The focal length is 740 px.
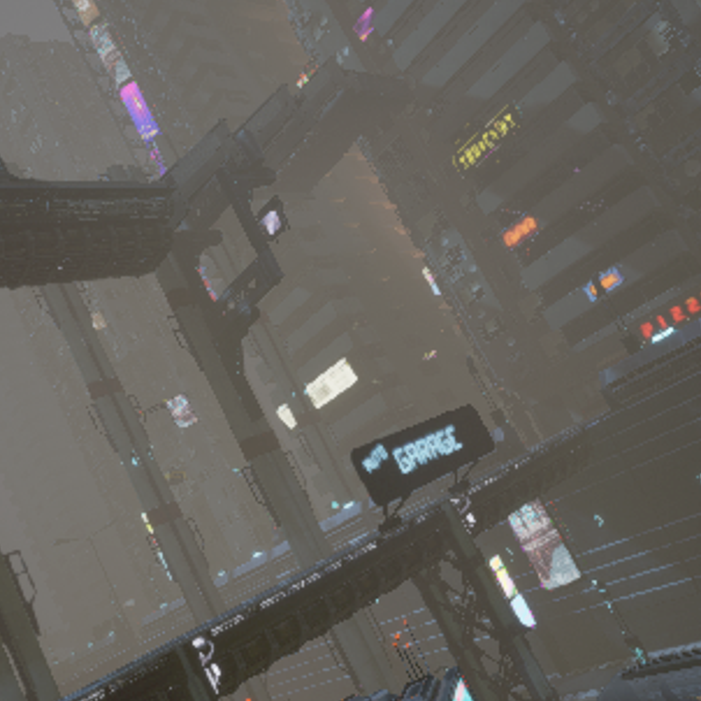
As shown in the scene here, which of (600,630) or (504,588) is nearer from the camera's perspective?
(504,588)

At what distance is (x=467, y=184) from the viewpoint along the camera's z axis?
184 ft

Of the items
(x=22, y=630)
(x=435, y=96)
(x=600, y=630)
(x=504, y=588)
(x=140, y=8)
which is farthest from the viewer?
(x=140, y=8)

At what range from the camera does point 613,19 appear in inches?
1957

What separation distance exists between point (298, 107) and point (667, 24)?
20.8m

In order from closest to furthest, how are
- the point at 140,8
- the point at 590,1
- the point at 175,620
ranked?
1. the point at 590,1
2. the point at 175,620
3. the point at 140,8

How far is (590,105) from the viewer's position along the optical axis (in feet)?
155

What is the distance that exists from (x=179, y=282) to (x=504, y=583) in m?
22.7

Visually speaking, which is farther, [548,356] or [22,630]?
[548,356]

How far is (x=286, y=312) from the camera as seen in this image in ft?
223

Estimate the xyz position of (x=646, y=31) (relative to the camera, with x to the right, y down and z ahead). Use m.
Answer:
(17.06, -18.35, 47.70)

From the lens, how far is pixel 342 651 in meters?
35.1

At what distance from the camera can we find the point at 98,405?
45.6 metres

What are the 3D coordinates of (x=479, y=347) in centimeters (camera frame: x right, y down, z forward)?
(904, 6, 5493)

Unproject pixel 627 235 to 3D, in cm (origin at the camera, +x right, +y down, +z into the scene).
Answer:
(1628, -652, 4704)

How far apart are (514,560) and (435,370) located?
92.8 ft

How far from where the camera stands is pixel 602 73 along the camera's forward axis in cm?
4739

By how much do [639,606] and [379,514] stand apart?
17079mm

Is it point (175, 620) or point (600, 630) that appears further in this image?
point (175, 620)

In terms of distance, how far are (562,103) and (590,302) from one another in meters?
12.2

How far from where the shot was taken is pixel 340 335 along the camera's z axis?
2605 inches

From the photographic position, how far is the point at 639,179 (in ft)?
157

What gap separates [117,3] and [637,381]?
6331cm
